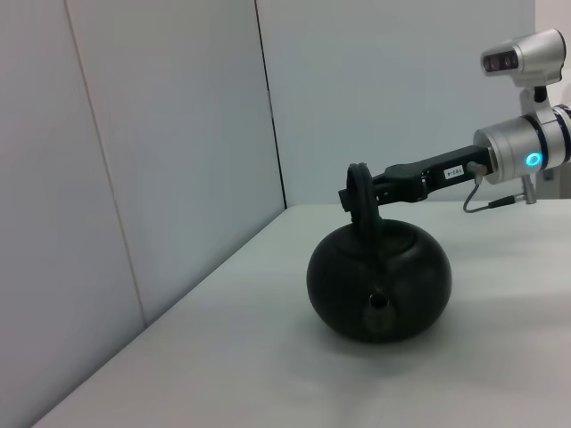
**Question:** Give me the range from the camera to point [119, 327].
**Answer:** Approx. 22.8 in.

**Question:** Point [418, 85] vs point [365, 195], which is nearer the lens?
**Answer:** Point [365, 195].

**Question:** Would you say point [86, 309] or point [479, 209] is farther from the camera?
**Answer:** Point [479, 209].

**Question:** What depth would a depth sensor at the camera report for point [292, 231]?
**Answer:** Approx. 33.2 in.

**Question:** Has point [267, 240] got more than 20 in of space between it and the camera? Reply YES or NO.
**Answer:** YES.

